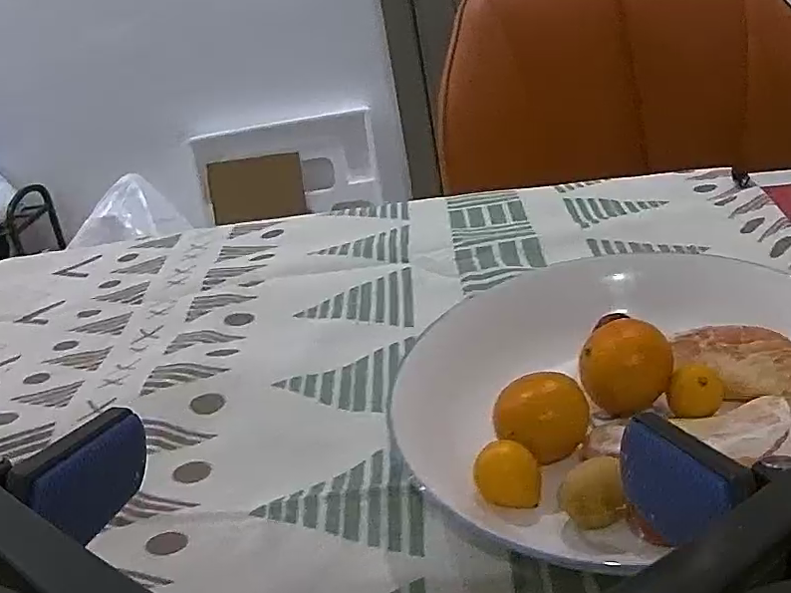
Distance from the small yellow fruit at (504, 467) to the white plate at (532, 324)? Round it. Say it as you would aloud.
Eleven centimetres
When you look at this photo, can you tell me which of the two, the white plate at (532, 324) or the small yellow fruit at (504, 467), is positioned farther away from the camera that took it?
The white plate
